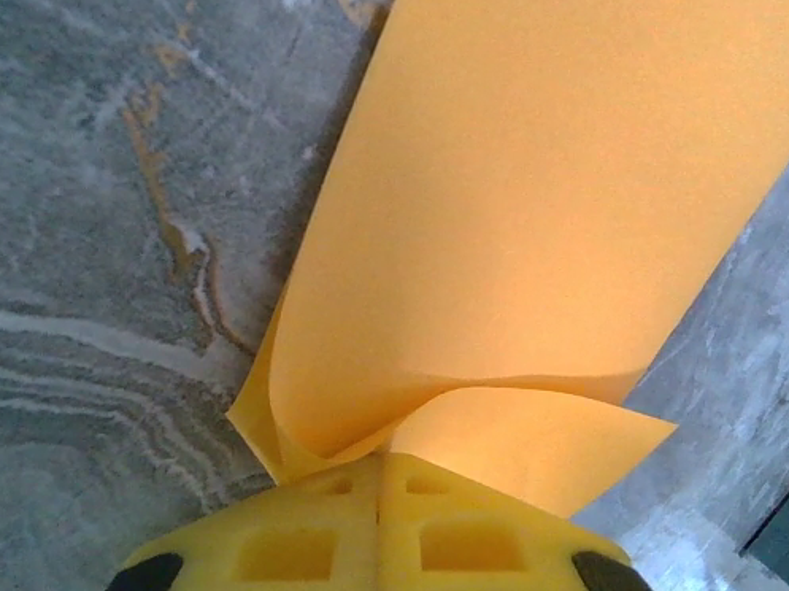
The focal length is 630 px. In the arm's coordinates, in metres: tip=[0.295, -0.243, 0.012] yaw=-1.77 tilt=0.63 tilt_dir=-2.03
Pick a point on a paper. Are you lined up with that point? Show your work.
Paper: pixel (562, 159)
Spot straight below the gripper: (372, 489)
Gap right in the image ~ 0.027 m
Gap up in the image ~ 0.047 m
Image right, in the arm's axes = (cos(yaw), sin(yaw)) = (cos(-1.77), sin(-1.77)) = (-0.198, -0.980)
Image up, in the arm's axes = (-sin(yaw), cos(yaw)) = (0.980, -0.198)
Move = gap right * image right + gap up * image up = 0.027 * (-0.198, -0.980) + 0.047 * (0.980, -0.198) = (0.041, -0.036) m
Goal = tip + move = (0.295, -0.243) + (0.041, -0.036) = (0.336, -0.279) m
Distance to move = sqrt(0.041**2 + (-0.036)**2) = 0.055 m
Lined up (within 0.02 m)? 0.055 >= 0.02, so no
